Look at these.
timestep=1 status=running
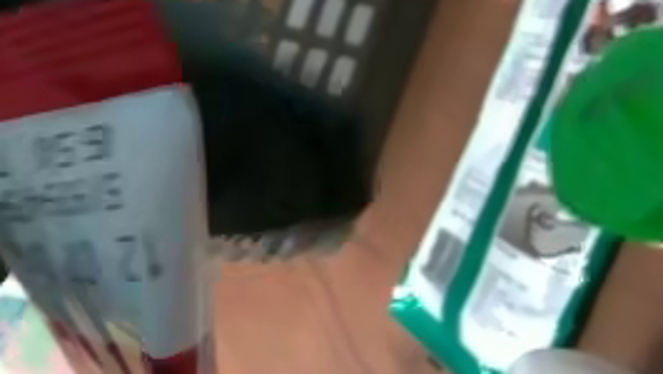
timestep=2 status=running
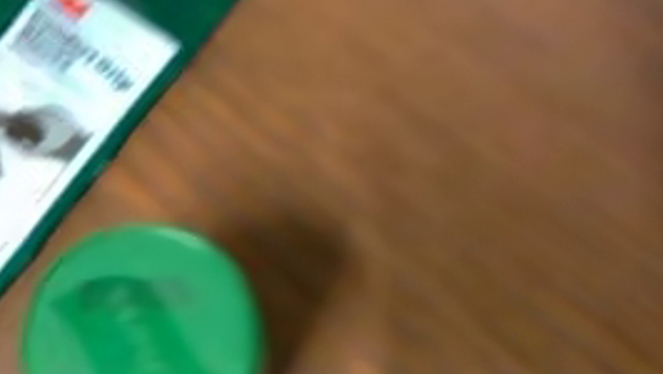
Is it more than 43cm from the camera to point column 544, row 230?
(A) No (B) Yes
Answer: (A)
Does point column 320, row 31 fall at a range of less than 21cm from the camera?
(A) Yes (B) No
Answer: (B)
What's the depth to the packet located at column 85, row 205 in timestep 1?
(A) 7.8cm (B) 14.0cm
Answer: (A)
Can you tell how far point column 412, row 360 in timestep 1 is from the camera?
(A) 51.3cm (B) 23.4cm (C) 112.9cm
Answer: (A)
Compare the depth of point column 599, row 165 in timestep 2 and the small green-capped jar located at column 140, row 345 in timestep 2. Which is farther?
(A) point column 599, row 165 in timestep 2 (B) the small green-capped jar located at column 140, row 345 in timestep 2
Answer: (A)
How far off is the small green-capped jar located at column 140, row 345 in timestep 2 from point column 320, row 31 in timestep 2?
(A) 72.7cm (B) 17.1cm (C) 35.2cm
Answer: (B)
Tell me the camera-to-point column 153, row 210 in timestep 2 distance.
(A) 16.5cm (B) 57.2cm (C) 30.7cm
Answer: (C)
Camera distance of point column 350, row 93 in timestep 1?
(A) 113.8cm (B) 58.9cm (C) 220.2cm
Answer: (B)
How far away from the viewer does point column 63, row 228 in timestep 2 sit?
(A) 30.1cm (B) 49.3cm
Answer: (A)
